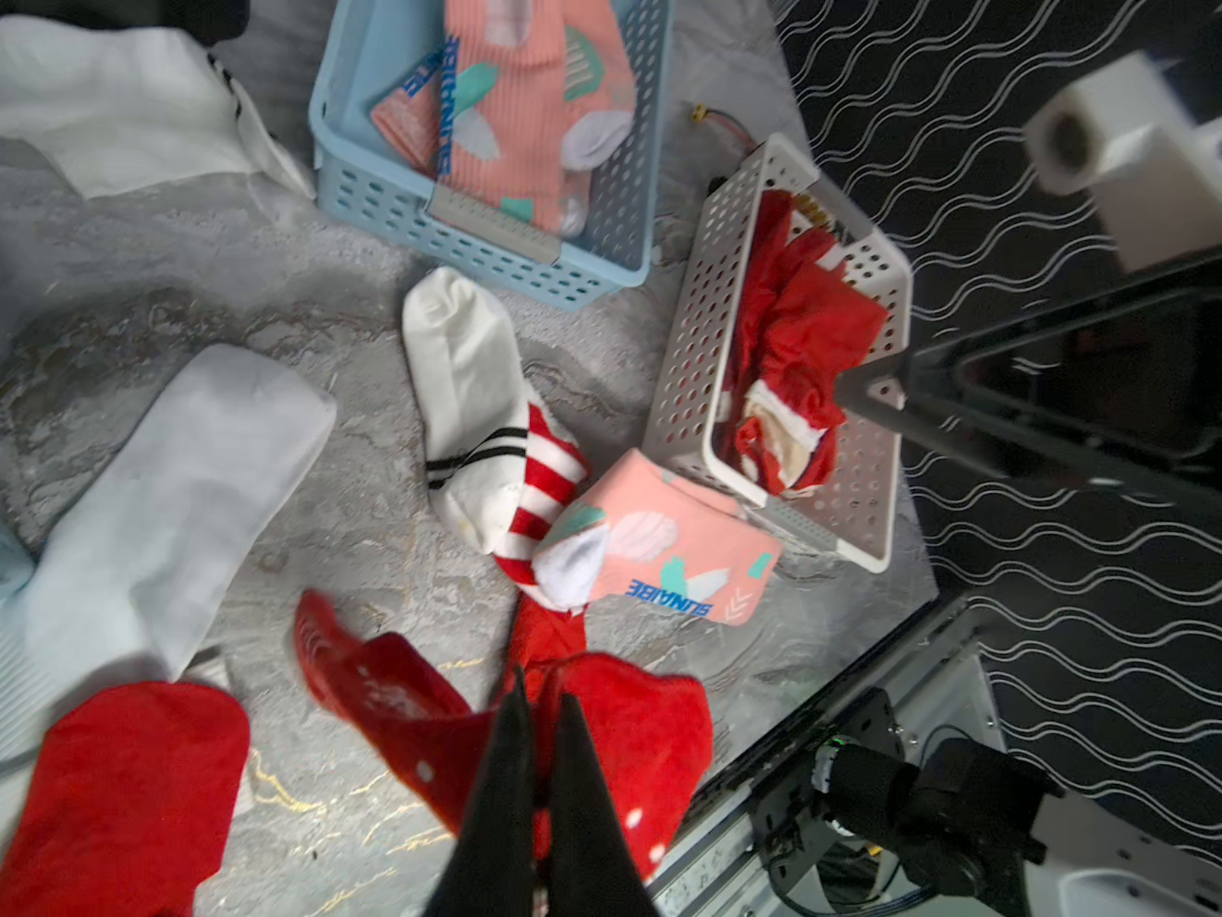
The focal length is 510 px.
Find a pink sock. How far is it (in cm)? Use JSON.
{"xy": [502, 122], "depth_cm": 33.5}
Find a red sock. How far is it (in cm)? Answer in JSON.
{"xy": [140, 762], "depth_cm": 23.5}
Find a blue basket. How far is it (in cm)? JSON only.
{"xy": [583, 275], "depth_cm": 34.2}
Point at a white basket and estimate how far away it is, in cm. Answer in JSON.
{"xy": [777, 163], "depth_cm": 44.9}
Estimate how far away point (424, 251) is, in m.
0.35
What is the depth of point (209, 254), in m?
0.29
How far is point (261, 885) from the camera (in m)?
0.26
